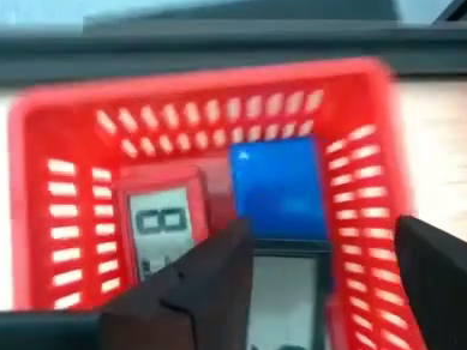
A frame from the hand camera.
<question>What's the approach-axis offset to the blue block from the fingertips (meters)? Format: JSON</question>
<answer>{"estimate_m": 0.038}</answer>
<question>Please say if the blue block is on the left or right of the tool. Format: JSON</question>
<answer>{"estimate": "left"}</answer>
